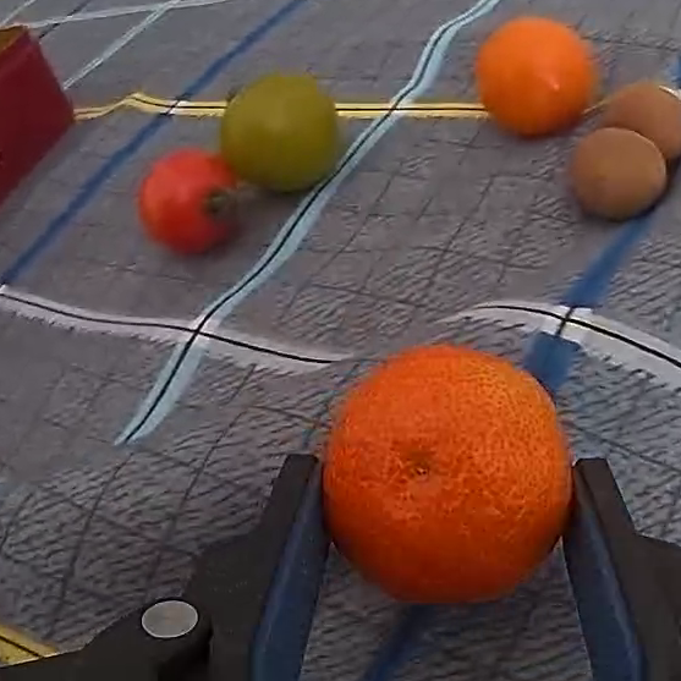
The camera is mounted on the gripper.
Q1. Planning a pinch grasp on the orange at (449,479): how wide is it? (Unit: centimeters)
A1. Best guess: 3.7 centimeters.

Q2. Compute the depth of the orange at (449,479) in camera coordinates. (Unit: centimeters)
A2. Roughly 10.2 centimeters.

Q3. How broad is the green tomato at (279,126)? (Unit: centimeters)
A3. Somewhere near 3.6 centimeters.

Q4. Tell me the distance from the viewpoint to the green tomato at (279,126). (Unit: centimeters)
A4. Depth: 21.5 centimeters.

Q5. What's the straight distance from the green tomato at (279,126) over to the orange at (449,479)? (Unit: centimeters)
A5. 14.3 centimeters

Q6. Where along the depth axis is the red tomato at (191,187), counting from the camera? (Unit: centimeters)
A6. It's roughly 20.8 centimeters from the lens.

